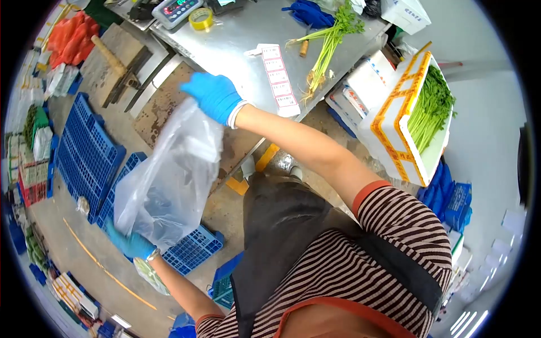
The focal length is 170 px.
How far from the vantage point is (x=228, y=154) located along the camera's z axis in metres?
0.816

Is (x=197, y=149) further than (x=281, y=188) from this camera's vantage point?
No

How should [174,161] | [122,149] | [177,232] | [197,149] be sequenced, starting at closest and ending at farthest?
1. [197,149]
2. [177,232]
3. [174,161]
4. [122,149]

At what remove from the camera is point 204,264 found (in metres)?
1.333

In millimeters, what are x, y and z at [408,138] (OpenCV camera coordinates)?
(552, -112, 503)

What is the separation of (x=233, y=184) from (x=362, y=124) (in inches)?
41.54

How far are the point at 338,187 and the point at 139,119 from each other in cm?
97.7

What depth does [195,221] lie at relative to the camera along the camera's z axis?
0.475 meters

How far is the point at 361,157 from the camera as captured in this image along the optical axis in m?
1.544

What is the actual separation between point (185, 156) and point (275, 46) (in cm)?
52.0

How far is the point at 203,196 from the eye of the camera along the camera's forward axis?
491 millimetres

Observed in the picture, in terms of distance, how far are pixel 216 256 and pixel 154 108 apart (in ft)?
4.558

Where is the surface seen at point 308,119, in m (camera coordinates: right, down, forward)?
(0.354, -0.407, 1.420)

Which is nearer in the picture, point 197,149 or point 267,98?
point 197,149

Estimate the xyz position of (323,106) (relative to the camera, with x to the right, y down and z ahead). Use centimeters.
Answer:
(48.8, -52.7, 137.3)

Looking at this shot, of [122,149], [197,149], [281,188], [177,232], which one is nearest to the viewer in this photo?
[197,149]

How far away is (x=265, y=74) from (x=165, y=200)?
597 mm

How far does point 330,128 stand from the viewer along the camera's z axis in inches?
57.35

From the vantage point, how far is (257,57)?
55.3 centimetres

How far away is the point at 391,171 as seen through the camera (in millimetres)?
768

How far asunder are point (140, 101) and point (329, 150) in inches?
41.53

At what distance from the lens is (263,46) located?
21.02 inches
